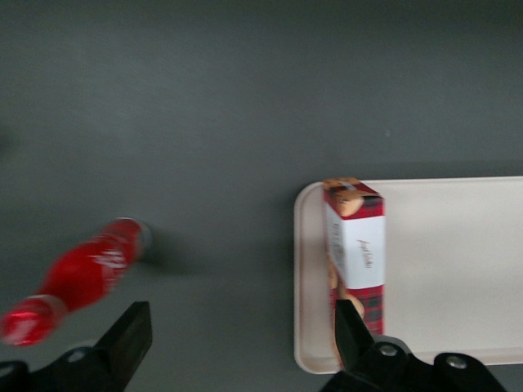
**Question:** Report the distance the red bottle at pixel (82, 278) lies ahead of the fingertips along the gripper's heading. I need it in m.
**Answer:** Approximately 0.097 metres.

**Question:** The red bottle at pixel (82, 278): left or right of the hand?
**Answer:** Left, as far as I can tell.

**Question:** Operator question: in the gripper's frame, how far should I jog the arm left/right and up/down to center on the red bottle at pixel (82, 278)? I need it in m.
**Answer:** It's 0.138 metres left and 0.029 metres down in the gripper's frame.

